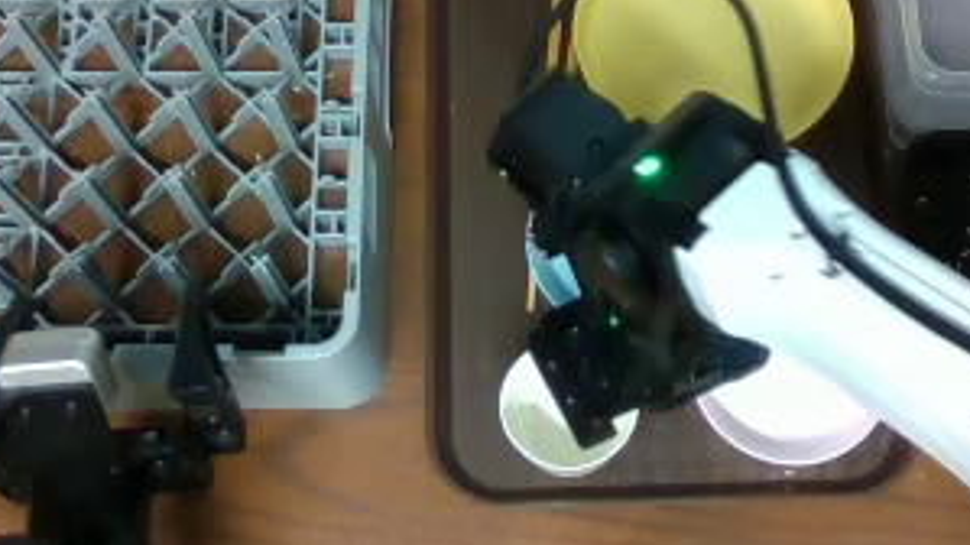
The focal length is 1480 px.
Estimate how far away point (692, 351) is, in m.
0.713
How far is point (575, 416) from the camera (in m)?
0.755
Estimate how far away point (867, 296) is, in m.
0.516
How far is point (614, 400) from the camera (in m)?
0.732
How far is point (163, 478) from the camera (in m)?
0.726
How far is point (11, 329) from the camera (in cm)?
73.7
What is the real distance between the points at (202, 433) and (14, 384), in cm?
10.6
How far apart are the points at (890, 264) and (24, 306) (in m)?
0.451
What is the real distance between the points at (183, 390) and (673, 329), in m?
0.232
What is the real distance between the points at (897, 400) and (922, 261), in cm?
5.0
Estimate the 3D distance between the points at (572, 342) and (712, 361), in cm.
7.1
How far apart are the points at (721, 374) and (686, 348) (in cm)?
5.2
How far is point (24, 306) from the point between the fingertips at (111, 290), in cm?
4.4
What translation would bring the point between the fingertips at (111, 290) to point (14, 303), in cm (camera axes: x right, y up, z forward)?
-4.5, -0.6, -1.4
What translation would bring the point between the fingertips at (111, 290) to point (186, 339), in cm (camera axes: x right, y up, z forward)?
4.7, -2.2, -3.8
